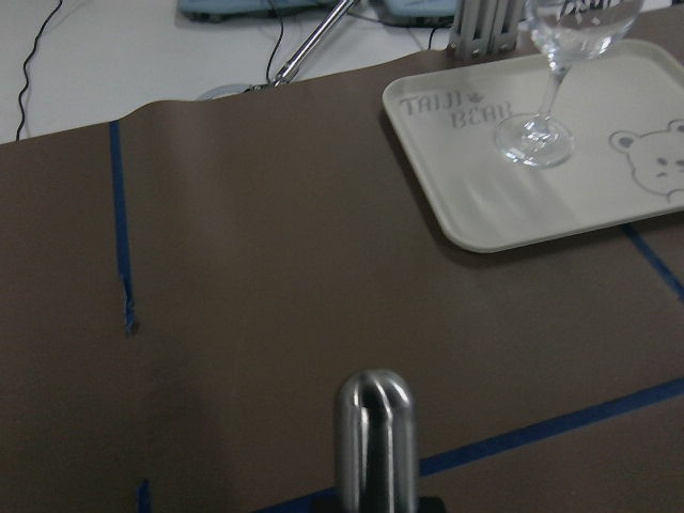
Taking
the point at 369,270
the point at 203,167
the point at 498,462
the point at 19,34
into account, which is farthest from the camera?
the point at 19,34

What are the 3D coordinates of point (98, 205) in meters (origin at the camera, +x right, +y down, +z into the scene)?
(-0.214, -0.047, 0.436)

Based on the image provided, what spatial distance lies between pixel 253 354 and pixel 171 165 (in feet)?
0.70

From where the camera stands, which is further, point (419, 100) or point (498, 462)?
point (419, 100)

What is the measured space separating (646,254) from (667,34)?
318 millimetres

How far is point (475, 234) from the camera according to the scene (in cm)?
40.1

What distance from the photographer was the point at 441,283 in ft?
1.24

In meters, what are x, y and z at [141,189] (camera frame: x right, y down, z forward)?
(-0.180, -0.062, 0.445)

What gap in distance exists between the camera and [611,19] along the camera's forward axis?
1.086 ft

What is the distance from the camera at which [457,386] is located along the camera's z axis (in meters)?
0.33

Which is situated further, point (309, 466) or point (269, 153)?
point (269, 153)

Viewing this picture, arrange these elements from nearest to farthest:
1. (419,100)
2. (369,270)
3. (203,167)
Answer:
(369,270), (203,167), (419,100)

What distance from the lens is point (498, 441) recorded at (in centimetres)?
31.4

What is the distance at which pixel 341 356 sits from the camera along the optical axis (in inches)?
13.69

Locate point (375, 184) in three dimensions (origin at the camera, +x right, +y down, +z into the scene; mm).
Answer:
(29, -66, 437)

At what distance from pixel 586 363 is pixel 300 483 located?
20.6 centimetres

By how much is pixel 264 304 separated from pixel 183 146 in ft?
0.64

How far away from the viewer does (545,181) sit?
0.43m

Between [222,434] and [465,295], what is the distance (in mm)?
197

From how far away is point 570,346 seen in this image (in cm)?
34.7

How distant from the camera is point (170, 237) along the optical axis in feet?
1.35

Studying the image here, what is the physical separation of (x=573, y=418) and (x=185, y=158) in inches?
15.11
